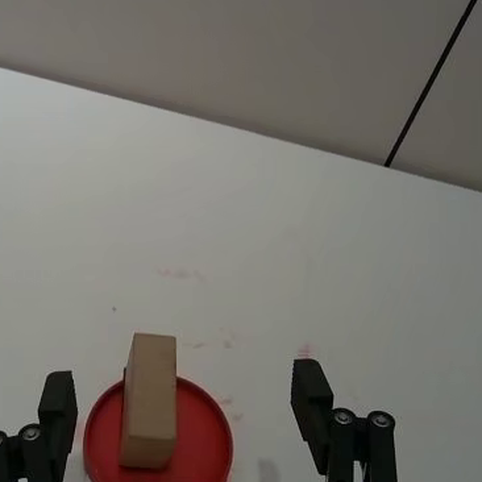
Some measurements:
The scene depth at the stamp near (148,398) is 8.3in.
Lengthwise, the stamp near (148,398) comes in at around 2.2in.
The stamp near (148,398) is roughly 0.8in across.
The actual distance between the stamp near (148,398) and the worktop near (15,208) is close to 6.4in.
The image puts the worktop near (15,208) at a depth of 12.5in.
